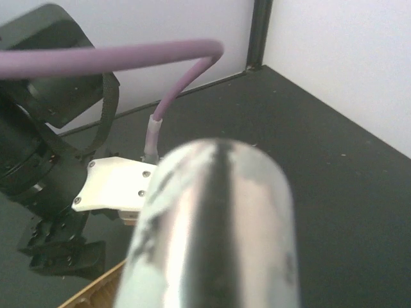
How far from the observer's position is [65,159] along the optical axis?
21.8 cm

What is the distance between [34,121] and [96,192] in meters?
0.071

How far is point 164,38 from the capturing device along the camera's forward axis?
549 mm

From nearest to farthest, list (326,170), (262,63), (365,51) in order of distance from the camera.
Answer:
(326,170) → (365,51) → (262,63)

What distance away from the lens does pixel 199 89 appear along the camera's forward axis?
1.928 ft

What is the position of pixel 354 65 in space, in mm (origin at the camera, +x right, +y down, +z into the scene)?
(263, -157, 495)

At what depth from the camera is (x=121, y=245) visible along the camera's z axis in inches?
13.33

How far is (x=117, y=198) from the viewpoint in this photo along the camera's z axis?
0.710 ft

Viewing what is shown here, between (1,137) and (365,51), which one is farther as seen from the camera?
(365,51)

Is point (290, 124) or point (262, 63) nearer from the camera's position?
point (290, 124)

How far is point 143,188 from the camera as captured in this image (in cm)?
21.9

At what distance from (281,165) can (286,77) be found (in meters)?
0.296

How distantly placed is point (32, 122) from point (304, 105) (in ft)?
1.573

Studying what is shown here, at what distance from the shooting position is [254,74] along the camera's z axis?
2.066 feet

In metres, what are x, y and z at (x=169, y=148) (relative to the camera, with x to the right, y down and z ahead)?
(-0.059, -0.009, 0.459)

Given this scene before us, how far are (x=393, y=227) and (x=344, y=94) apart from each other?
0.885 feet

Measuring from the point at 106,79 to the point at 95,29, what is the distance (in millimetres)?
341

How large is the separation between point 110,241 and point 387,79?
0.486 m

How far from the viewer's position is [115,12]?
18.64 inches

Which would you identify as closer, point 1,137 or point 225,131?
point 1,137

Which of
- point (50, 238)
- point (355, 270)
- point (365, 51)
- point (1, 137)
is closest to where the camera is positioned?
point (1, 137)

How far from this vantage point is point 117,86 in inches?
8.09

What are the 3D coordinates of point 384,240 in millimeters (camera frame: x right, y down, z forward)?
(224, 108, 351)
